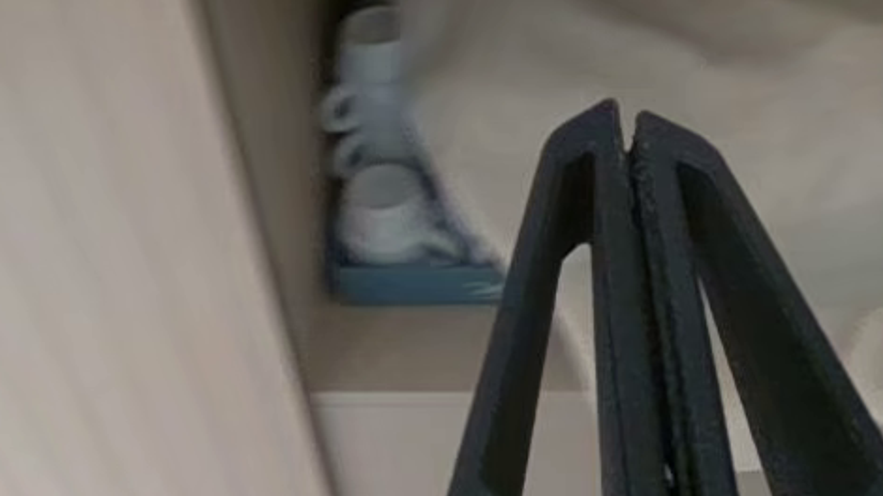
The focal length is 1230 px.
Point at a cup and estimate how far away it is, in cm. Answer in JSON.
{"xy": [391, 232], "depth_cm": 89.2}
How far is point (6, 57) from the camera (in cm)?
64.9
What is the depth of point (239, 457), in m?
0.90
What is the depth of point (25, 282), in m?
0.77
